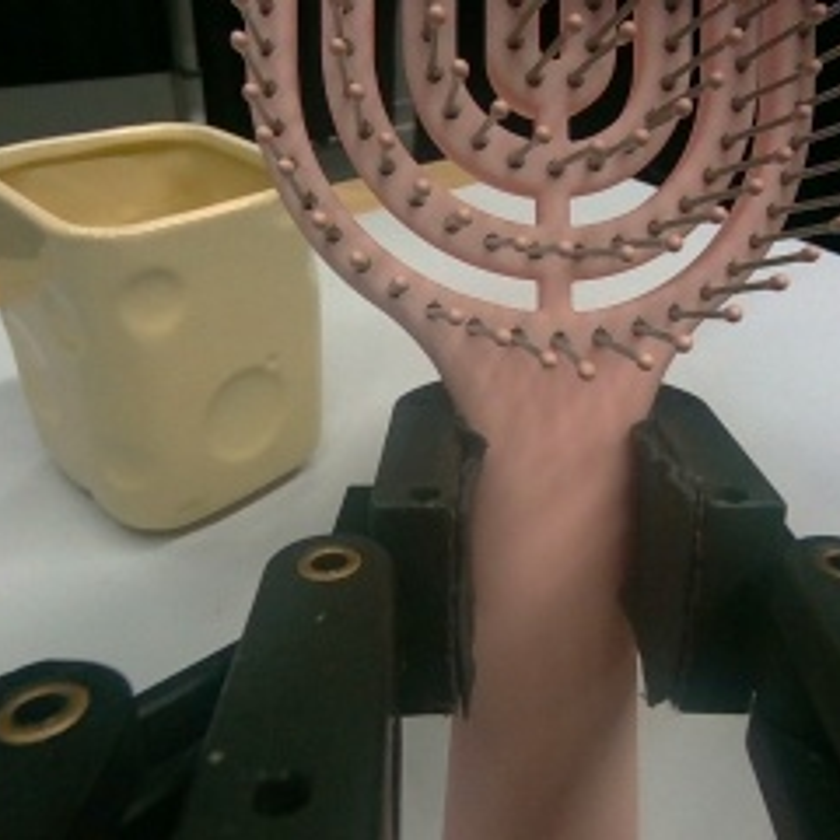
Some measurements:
Is the cream square cup or the matt pink plastic hairbrush the nearer one?
The matt pink plastic hairbrush
How wide does the hand have to open to take the cream square cup, in centimetres?
About 10.0 cm
